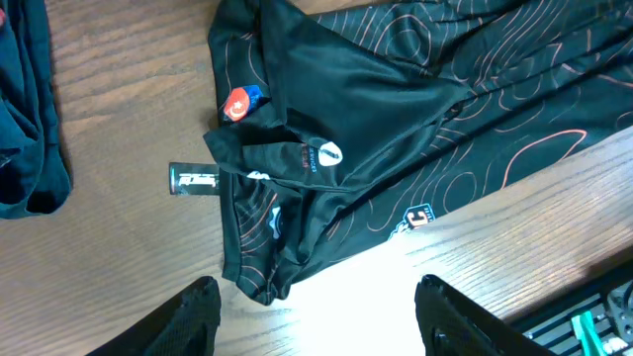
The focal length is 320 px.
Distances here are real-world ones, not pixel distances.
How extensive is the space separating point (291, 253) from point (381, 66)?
19.0 centimetres

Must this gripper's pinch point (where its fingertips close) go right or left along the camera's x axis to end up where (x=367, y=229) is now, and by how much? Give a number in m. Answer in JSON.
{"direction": "right", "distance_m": 0.049}

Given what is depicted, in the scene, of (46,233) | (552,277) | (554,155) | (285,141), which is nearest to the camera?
(285,141)

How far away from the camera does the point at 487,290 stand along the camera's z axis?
0.36 m

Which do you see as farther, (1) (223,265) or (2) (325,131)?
(1) (223,265)

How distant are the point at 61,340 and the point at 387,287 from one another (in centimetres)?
33.2

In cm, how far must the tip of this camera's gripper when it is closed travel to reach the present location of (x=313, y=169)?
18.3

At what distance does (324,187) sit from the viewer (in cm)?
28.6

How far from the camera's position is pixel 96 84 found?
286 millimetres

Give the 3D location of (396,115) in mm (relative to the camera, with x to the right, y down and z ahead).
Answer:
(71, -58, 295)

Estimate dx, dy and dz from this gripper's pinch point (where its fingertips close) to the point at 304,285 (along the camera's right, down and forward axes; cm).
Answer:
(-1.5, 7.7, 23.9)

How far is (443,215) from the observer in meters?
0.33

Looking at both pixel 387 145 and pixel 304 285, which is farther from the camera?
pixel 304 285

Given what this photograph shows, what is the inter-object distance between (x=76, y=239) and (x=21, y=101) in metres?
0.13

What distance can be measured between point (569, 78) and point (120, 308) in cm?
51.5

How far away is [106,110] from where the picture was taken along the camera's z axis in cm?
29.0

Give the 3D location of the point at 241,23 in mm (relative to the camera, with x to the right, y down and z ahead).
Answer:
(-68, -137, 282)

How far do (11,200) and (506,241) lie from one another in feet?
1.52

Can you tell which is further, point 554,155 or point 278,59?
point 554,155

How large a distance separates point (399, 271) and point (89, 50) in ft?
1.20

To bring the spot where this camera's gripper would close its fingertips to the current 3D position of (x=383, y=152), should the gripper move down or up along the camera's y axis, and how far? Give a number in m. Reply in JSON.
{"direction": "up", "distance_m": 0.058}

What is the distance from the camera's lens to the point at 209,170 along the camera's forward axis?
30.7 centimetres

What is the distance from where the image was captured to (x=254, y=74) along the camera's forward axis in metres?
0.28

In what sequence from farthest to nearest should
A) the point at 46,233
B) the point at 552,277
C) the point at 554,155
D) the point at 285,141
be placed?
the point at 552,277 > the point at 554,155 > the point at 46,233 > the point at 285,141

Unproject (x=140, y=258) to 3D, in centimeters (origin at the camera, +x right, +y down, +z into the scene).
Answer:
(-17.4, 7.8, 31.2)

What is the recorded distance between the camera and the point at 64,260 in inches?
11.97

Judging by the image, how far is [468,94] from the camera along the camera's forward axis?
12.54 inches
